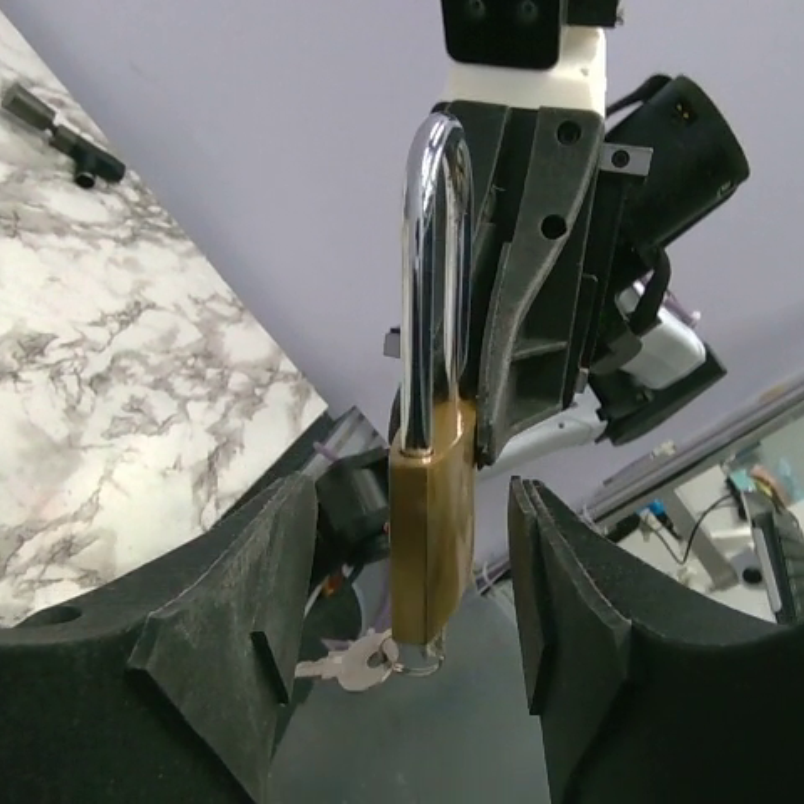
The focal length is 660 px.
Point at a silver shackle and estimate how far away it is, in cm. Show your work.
Pixel: (438, 218)
Edge pixels: (434, 404), (439, 113)
Size in pixels = √((439 - 434)² + (404 - 113)²) = 291 px
Real size ≈ 6.2 cm
Depth = focal length · real size / size in pixels = 660 · 6.2 / 291 = 14.1 cm
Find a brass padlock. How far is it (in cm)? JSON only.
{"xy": [432, 469], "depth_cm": 13.7}
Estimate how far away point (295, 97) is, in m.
0.756
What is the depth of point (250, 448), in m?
0.676
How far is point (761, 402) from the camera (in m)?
0.776
